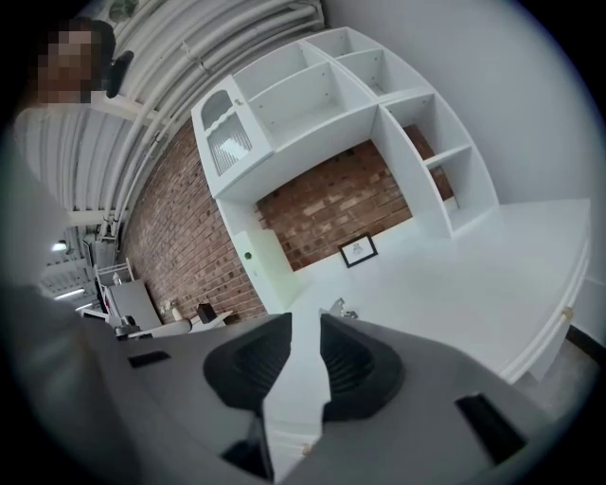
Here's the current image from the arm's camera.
### Relative to the camera, is the clip at (340, 308) nearer than pixel (264, 209)?
Options: Yes | No
Yes

### camera to pixel (351, 154) distance pls
Options: 65.7 cm | 135.2 cm | 31.9 cm | 15.5 cm
65.7 cm

### How far away does pixel (266, 175) sit from the point where this was shot?
Options: 103.7 cm | 28.1 cm | 199.1 cm | 54.0 cm
54.0 cm

### What's the distance to pixel (407, 210) from the camera position?
Options: 134.2 cm | 63.1 cm | 285.4 cm | 29.7 cm
63.1 cm

### How far is the clip at (340, 308) away from pixel (202, 216)?
Options: 111.9 cm | 59.4 cm | 210.8 cm | 397.0 cm
111.9 cm

### Pixel (202, 216) — depth?
Options: 91.8 cm | 44.4 cm
91.8 cm

